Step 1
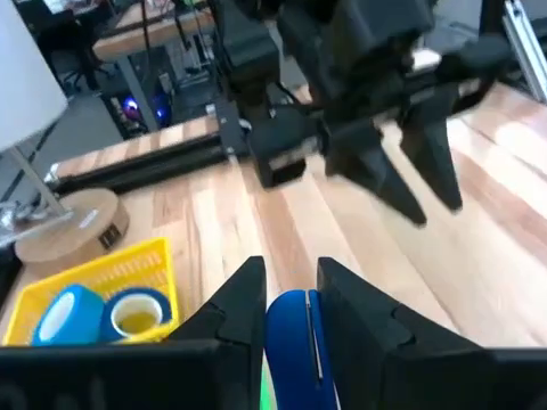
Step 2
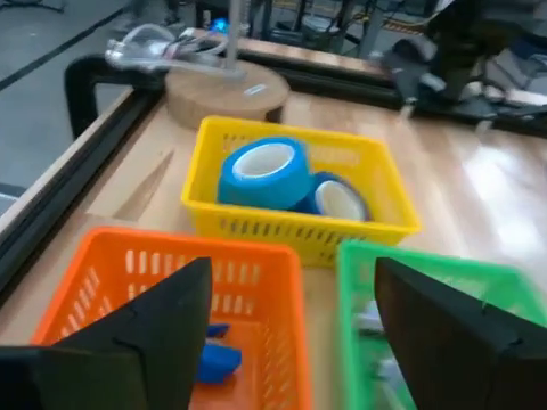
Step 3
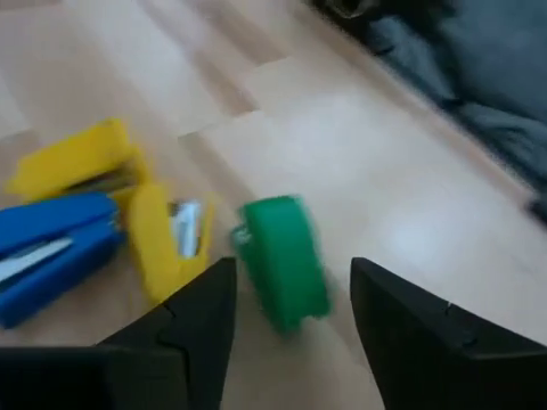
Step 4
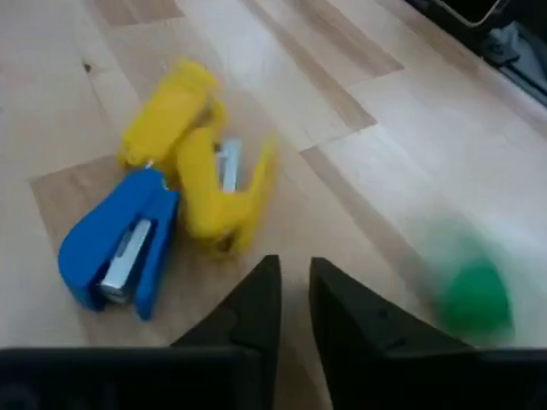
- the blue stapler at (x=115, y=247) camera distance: 88 mm.
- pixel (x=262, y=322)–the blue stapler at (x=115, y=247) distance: 44 mm.
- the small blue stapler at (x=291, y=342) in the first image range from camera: 86 mm.
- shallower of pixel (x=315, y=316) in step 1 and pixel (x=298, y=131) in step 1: Pixel (x=315, y=316) in step 1.
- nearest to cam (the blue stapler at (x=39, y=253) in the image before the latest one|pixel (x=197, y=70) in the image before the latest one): The blue stapler at (x=39, y=253) in the image before the latest one.
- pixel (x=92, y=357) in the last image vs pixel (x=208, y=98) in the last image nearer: Pixel (x=92, y=357) in the last image.
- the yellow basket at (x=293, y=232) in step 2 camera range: 239 mm.
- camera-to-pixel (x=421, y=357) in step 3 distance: 69 mm.
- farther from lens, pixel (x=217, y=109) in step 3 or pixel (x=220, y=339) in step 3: Pixel (x=217, y=109) in step 3.
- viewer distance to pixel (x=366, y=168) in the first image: 246 mm.
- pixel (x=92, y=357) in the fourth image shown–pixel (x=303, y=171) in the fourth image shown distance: 102 mm.
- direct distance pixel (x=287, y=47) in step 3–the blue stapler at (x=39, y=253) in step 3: 168 mm.
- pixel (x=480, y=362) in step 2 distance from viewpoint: 64 mm.
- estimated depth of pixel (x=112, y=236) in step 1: 458 mm.
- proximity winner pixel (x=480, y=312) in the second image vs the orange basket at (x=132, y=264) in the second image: Pixel (x=480, y=312) in the second image.
